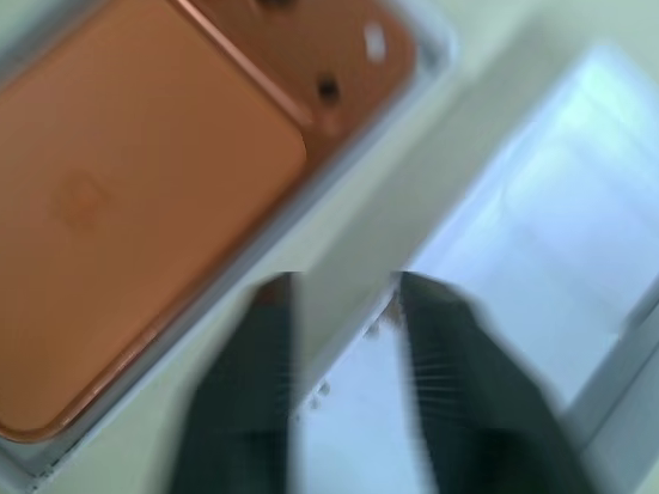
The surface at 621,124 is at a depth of 189 mm.
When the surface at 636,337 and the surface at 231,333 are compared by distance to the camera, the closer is the surface at 231,333.
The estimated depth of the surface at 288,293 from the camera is 88 mm.
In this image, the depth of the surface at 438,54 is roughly 188 mm.
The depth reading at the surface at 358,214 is 176 mm.
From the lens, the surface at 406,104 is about 179 mm away.
